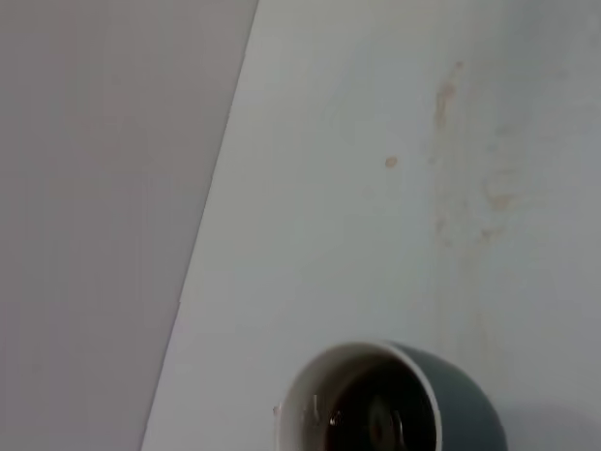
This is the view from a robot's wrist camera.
If you measured straight from the surface at [343, 240] to the surface at [285, 271] with a ruler, what would you get? Use a full sentence. -> A string stretched from the surface at [343, 240] to the surface at [285, 271] would measure 0.049 m.
Where in the image do you see the cup, and how far from the camera (in metres)? -> [375, 409], 0.303 m
